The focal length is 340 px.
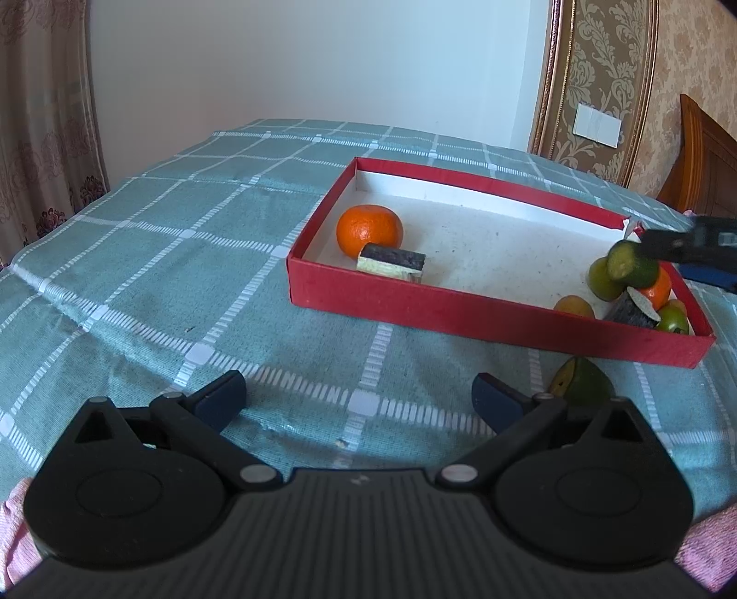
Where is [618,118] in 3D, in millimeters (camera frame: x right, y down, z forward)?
(730, -489, 665)

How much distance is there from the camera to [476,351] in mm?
180

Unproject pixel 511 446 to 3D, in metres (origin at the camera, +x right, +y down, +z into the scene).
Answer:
(0.035, 0.036, 0.068)

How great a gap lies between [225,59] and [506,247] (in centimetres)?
81.4

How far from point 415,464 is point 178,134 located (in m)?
0.963

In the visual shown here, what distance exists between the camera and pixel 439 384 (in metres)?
0.162

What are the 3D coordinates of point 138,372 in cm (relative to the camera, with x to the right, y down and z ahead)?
(-11.5, 4.2, 15.0)

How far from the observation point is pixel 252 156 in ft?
1.383

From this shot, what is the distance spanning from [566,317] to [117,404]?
23.4 cm

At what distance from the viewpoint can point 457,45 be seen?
0.663 m

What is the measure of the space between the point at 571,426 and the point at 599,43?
99.4 cm

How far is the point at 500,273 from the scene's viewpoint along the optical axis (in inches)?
9.34

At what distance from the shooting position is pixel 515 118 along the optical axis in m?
0.776

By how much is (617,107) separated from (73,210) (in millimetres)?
1553

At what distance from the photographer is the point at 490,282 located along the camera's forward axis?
228mm

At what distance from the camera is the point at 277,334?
0.181 meters

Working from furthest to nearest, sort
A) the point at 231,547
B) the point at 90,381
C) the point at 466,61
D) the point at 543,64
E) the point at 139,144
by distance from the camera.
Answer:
1. the point at 139,144
2. the point at 466,61
3. the point at 543,64
4. the point at 90,381
5. the point at 231,547

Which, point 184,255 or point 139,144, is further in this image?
point 139,144

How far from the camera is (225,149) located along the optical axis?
1.496 ft

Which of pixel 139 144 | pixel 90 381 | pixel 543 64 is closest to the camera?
pixel 90 381

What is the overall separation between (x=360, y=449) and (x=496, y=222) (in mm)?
247

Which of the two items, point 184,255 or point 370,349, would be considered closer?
point 370,349

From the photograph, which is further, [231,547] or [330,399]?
[330,399]
